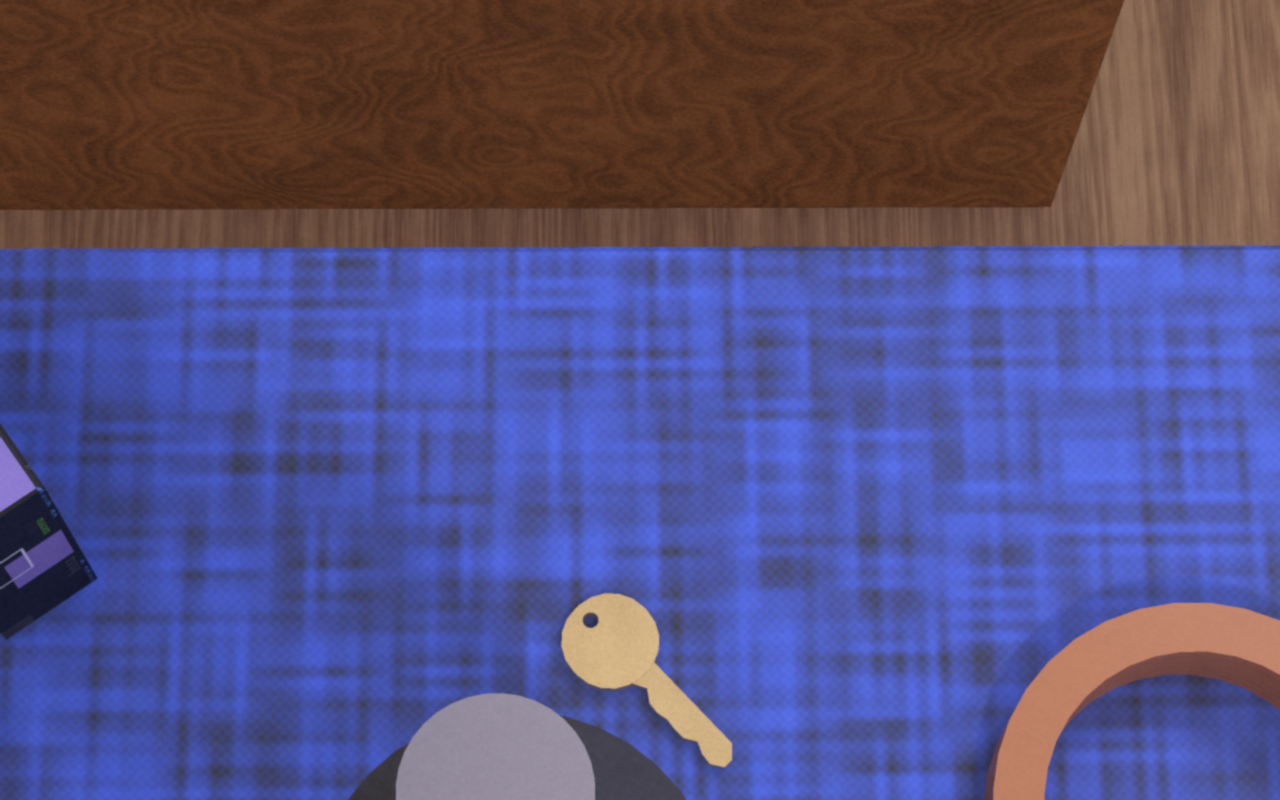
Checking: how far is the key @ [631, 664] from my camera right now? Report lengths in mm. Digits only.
795
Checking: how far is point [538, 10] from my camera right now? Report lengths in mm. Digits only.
1531
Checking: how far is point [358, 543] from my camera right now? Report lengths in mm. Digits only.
808
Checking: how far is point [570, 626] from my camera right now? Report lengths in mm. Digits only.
798
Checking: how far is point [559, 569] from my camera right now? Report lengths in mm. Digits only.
806
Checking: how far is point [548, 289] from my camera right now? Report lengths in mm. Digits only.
829
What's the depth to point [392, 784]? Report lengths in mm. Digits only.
581
